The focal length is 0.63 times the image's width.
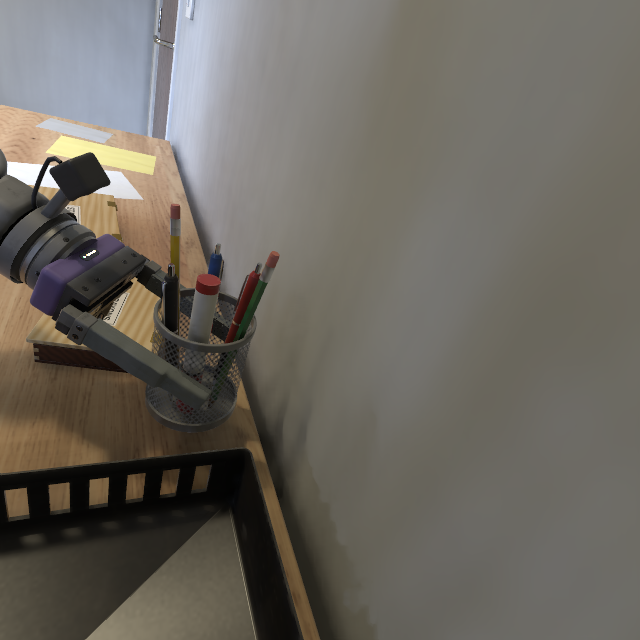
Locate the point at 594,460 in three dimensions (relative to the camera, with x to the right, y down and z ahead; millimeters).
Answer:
(97, 50, 146)

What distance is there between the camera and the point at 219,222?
2.202ft

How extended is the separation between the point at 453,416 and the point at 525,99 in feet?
0.48

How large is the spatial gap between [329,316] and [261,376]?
0.558ft

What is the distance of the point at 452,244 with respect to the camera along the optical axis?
21.1 cm

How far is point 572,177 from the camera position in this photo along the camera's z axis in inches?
6.16

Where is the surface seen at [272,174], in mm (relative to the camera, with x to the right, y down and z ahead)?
(-52, -159, 454)

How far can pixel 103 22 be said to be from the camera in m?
2.01

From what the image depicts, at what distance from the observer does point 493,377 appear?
0.609 feet

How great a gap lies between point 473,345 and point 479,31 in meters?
0.15

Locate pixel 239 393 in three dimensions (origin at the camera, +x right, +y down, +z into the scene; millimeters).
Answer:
(-91, 83, 468)

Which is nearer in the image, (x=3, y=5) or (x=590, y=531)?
(x=590, y=531)

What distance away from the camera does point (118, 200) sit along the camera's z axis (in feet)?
2.58

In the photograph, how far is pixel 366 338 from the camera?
0.912ft

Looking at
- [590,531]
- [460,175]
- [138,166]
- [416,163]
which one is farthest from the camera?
[138,166]

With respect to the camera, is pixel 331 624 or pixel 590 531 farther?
pixel 331 624

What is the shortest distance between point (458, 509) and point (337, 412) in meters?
0.12

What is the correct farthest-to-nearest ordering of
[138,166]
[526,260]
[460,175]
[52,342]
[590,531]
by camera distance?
[138,166] → [52,342] → [460,175] → [526,260] → [590,531]

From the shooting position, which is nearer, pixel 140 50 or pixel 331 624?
pixel 331 624

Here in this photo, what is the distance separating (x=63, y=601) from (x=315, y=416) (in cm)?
20.4

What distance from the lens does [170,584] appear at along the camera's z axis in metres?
0.29

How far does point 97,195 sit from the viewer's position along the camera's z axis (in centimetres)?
66.2

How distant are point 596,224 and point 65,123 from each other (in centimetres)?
127.5
